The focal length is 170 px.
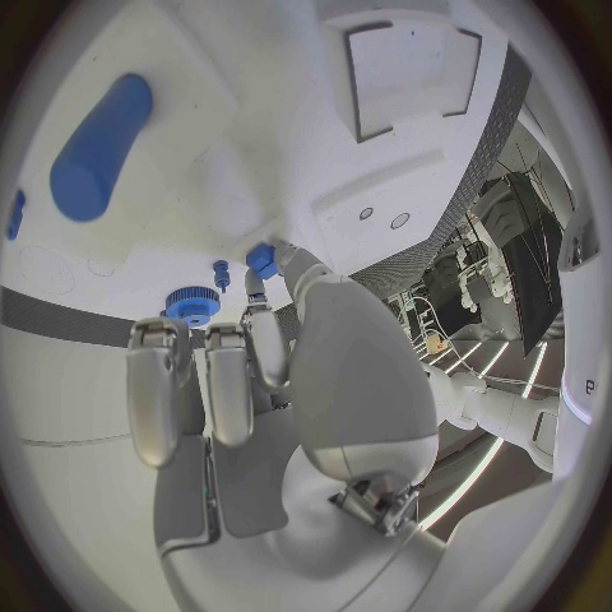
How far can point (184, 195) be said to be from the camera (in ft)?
0.252

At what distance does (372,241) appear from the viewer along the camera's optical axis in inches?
7.02

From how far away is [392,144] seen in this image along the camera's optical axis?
8.5 cm

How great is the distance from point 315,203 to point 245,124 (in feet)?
0.228

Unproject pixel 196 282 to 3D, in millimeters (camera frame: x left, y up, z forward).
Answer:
(103, 19, 151)

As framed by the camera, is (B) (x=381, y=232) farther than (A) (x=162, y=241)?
Yes

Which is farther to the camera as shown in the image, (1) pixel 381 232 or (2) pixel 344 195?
(1) pixel 381 232

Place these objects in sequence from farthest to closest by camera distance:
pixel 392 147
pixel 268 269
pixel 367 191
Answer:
pixel 268 269, pixel 367 191, pixel 392 147

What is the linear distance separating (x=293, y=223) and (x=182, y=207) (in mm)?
81

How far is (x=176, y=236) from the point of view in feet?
0.320

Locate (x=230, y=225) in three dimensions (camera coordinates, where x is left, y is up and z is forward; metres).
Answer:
(0.050, 0.046, 0.111)

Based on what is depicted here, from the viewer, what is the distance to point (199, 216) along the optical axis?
3.68 inches

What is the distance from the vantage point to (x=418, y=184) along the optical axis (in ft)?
0.369

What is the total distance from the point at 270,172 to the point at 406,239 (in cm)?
19.6

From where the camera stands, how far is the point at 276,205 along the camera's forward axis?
0.111 m

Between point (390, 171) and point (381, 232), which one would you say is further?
point (381, 232)

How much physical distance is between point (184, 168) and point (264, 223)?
65 millimetres

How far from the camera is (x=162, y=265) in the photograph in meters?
0.112

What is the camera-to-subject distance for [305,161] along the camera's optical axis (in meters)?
0.087

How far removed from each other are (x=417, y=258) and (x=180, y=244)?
0.402m

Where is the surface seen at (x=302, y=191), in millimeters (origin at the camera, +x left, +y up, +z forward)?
(-2, 62, 107)

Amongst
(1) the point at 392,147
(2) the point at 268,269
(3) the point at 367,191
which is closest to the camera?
(1) the point at 392,147

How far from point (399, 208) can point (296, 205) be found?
99 millimetres
